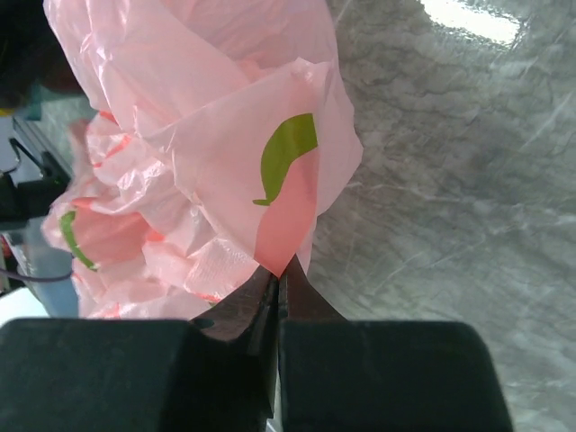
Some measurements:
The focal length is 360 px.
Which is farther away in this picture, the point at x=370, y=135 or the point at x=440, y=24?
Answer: The point at x=370, y=135.
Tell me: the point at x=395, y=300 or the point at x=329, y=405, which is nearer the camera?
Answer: The point at x=329, y=405.
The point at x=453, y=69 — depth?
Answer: 17.6 centimetres.
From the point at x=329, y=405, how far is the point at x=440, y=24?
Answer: 19.6 centimetres.
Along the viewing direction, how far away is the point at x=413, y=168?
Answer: 20.1 centimetres.
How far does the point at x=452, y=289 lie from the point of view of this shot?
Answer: 20.2 centimetres.
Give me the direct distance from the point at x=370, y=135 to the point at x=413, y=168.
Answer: 3.3 centimetres.
